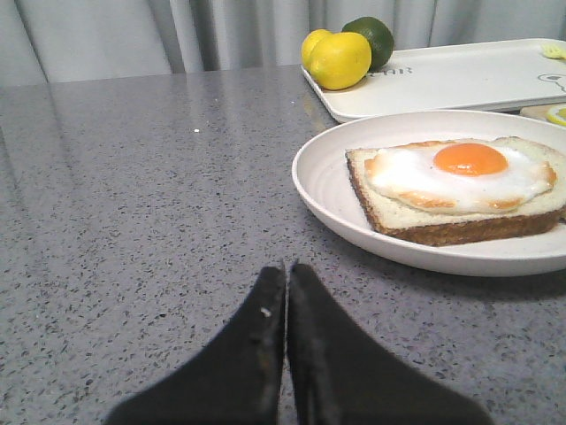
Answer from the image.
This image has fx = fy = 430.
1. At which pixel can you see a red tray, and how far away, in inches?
I can't see the red tray here.
2. Checking: how far is the sandwich seen at (460, 186) from my camera right now in inches? Tell me briefly.
Roughly 9.7 in from the viewpoint.
3. Which one is more in the foreground, the plate seen at (329, 189) or point (464, 313)? Tell me briefly.
Point (464, 313), by the look of it.
